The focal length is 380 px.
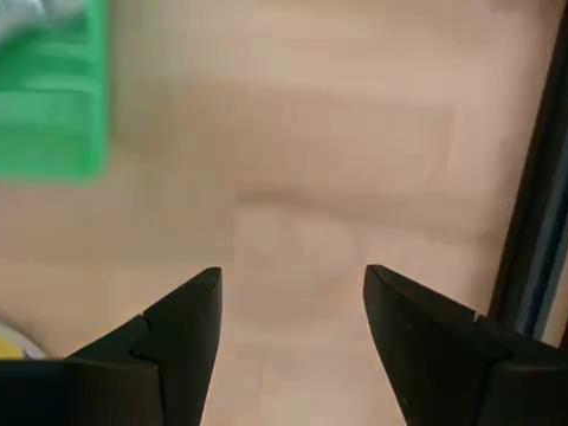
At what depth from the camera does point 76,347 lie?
20.0 cm

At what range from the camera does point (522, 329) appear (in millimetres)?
224

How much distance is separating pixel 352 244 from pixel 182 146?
10.2cm

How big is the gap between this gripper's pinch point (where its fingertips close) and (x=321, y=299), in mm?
112

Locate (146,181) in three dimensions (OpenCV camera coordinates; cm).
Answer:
(-6.7, -1.5, 18.2)

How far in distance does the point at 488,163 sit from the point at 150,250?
18.0 centimetres

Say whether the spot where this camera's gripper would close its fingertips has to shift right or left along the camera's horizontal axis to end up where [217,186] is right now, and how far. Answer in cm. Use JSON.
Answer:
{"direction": "left", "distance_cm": 3.5}

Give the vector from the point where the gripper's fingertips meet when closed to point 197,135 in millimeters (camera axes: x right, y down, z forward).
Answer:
(-43, -56, 71)

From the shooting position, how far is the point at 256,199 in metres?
0.193

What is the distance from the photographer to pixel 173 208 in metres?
0.187

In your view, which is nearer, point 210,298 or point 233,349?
point 210,298

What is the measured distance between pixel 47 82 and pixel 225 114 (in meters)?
0.080

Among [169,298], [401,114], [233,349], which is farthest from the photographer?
[233,349]

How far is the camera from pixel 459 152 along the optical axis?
203 mm

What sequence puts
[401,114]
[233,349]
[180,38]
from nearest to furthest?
[180,38] < [401,114] < [233,349]

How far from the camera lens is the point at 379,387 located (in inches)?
9.33

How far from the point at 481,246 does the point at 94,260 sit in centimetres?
20.9

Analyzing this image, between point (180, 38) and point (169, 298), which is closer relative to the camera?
point (169, 298)

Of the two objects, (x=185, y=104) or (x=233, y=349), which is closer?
(x=185, y=104)

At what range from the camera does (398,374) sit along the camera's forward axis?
89 millimetres

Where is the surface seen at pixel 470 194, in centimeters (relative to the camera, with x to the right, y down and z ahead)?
(9.8, -1.0, 21.2)

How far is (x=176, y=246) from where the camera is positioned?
19.4 cm

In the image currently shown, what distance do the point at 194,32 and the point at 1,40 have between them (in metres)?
0.082

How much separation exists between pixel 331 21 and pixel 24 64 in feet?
0.457

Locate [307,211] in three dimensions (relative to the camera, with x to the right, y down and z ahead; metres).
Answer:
(0.011, -0.001, 0.200)

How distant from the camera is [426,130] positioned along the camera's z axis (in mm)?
198

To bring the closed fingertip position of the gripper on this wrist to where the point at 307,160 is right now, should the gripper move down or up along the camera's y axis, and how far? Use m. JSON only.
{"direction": "up", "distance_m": 0.045}
